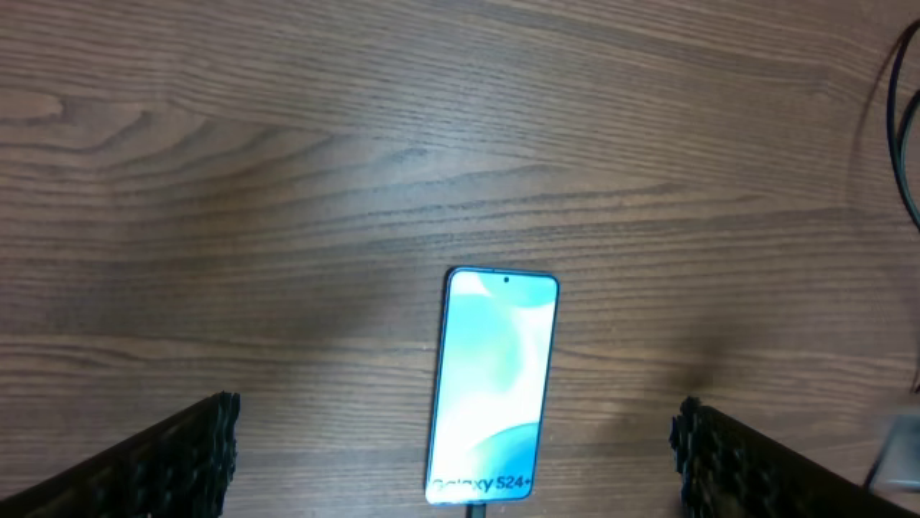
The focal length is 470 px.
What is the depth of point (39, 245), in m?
0.238
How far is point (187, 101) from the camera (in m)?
0.246
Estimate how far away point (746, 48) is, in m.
0.328
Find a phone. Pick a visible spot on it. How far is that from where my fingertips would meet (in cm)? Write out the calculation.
Where the fingertips would meet: at (456, 425), depth ≈ 9.5 cm
Phone: at (499, 301), depth ≈ 29.7 cm
Ahead = object depth - fingertip depth = 29.7 - 9.5 = 20.2 cm
Right of the fingertips ≈ 2.5 cm
Down from the fingertips ≈ -0.8 cm
Total distance = √(ahead² + right² + down²) = √(20.2² + 2.5² + (-0.8)²) = 20.4 cm
